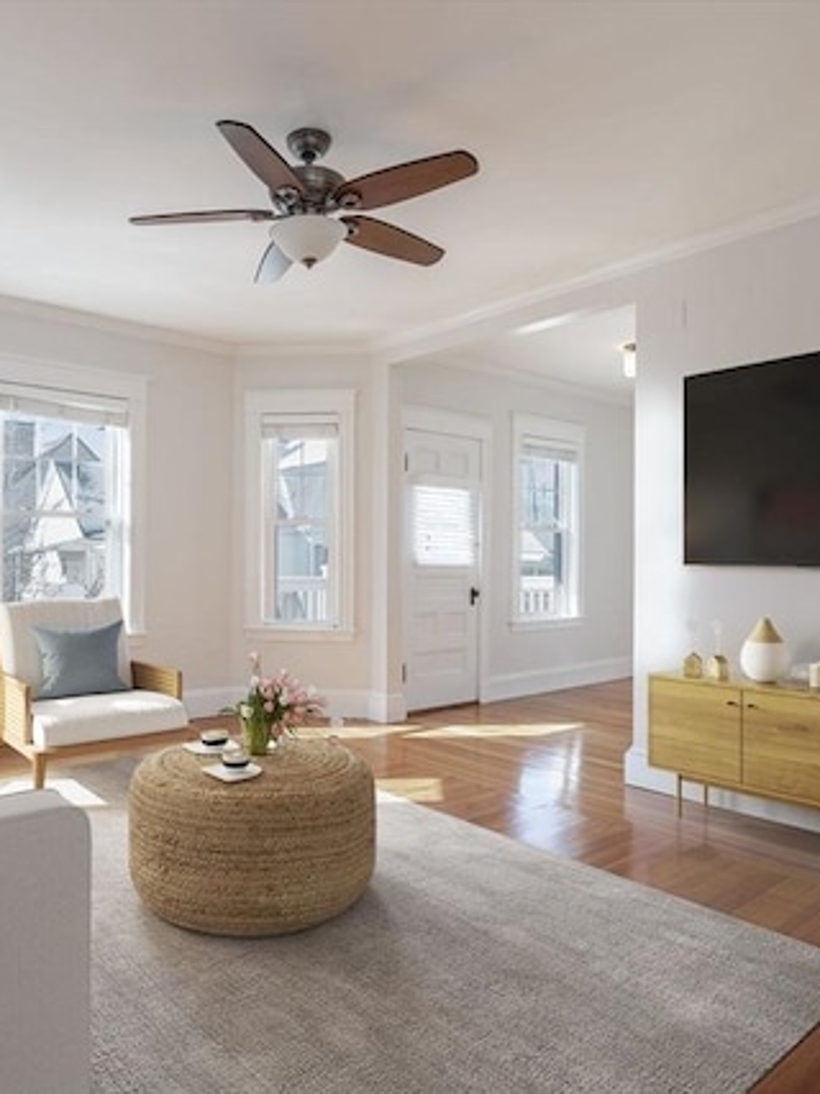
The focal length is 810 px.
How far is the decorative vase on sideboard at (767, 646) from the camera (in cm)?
336.4
